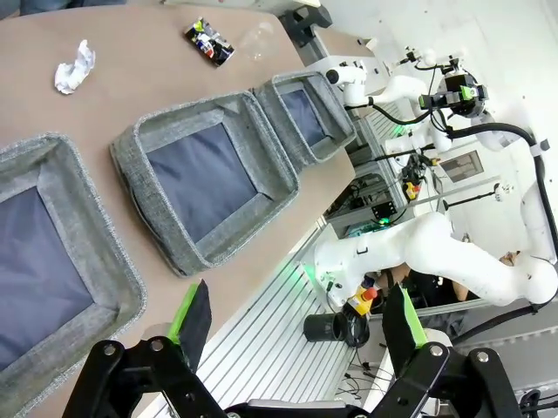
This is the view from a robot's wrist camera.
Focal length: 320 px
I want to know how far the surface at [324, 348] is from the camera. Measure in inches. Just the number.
33.8

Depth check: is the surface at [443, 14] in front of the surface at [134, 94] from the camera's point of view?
nope

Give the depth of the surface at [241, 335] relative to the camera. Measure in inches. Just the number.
26.4

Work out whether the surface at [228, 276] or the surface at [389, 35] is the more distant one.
surface at [389, 35]

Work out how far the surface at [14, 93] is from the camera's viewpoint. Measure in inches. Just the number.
12.3

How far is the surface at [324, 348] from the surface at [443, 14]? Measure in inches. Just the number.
107.7

